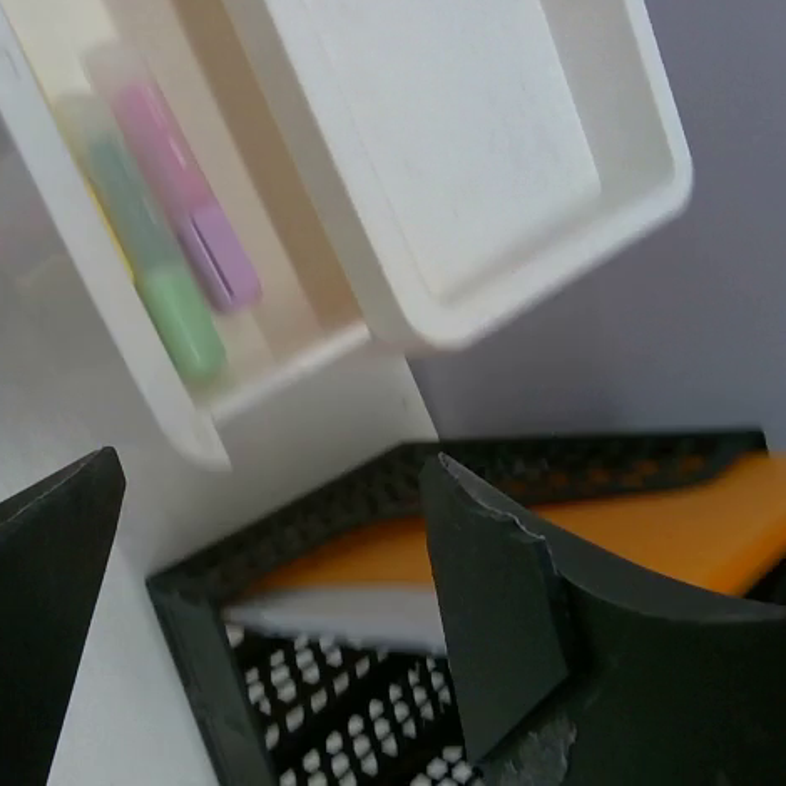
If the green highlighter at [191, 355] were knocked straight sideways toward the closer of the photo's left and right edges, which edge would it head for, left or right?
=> Left.
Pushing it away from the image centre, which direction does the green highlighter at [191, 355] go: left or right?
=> Left.
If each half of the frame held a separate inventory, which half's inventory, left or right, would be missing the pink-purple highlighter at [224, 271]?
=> Right.
